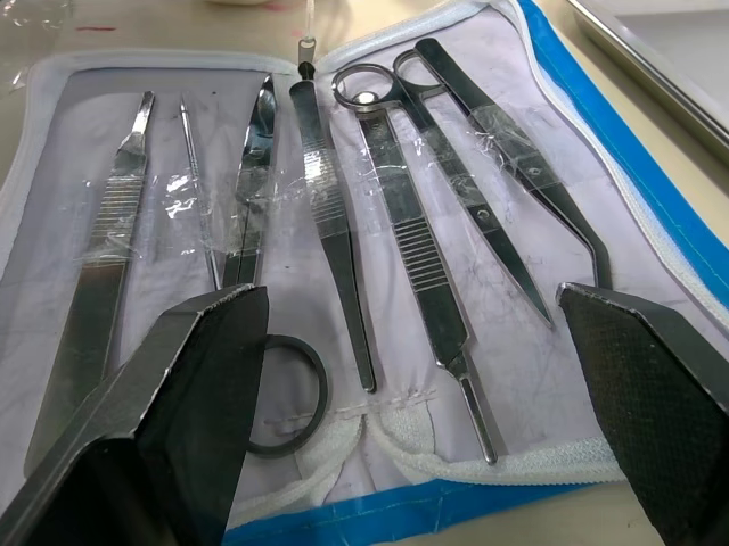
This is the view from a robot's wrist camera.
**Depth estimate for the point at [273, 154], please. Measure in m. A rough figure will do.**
The camera is 0.13 metres from the point at [273, 154].

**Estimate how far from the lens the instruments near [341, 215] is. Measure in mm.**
The depth is 119 millimetres.

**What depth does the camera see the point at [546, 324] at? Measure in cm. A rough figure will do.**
Approximately 10 centimetres.

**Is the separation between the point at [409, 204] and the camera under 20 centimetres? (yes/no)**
Yes.

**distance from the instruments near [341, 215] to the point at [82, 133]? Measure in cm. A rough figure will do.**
9 centimetres

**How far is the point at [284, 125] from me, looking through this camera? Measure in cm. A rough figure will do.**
Depth: 14 centimetres.

